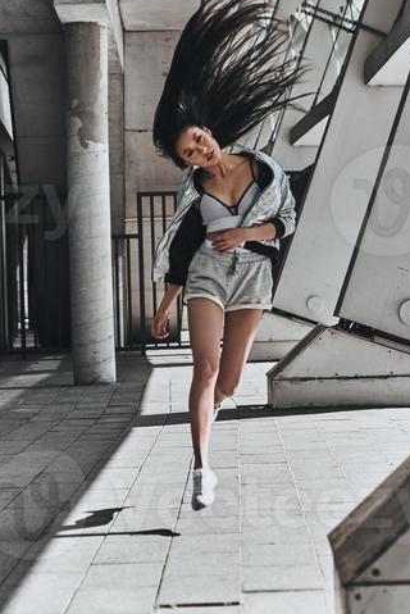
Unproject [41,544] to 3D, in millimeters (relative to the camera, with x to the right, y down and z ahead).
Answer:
(-650, 944, 4848)

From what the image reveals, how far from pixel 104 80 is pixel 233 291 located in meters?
8.17

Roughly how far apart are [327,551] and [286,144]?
1564cm

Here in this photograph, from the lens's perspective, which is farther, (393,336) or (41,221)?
(41,221)

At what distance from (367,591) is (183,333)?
68.4 ft

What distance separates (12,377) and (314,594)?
11575mm

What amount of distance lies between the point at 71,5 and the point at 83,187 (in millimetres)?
2021

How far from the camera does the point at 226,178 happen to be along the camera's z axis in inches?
217

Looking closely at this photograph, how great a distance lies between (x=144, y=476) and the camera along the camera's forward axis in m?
6.51

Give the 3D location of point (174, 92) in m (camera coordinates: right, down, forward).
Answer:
(-0.14, -0.97, 5.30)

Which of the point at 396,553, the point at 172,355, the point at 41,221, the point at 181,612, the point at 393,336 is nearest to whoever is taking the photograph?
the point at 396,553

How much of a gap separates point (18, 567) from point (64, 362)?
1320 cm

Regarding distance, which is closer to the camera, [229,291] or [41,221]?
[229,291]

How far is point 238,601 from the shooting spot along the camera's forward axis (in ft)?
12.6

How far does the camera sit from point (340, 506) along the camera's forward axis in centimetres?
529

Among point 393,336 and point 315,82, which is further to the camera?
point 315,82

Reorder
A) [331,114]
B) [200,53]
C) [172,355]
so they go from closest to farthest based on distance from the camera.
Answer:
[200,53] < [331,114] < [172,355]

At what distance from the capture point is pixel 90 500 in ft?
19.1

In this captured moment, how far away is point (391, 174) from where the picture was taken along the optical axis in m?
8.62

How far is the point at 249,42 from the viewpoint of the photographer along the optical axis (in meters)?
5.96

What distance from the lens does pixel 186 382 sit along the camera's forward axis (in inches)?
495

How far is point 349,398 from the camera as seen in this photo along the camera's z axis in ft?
31.8

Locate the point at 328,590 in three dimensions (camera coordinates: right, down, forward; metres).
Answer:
(0.40, 0.91, 3.87)
